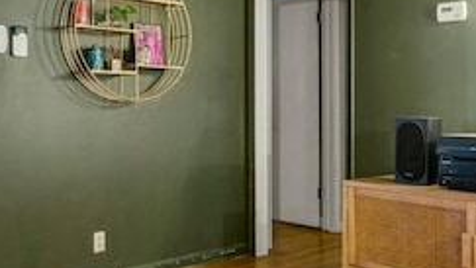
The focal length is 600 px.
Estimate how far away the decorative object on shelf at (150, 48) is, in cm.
390.6
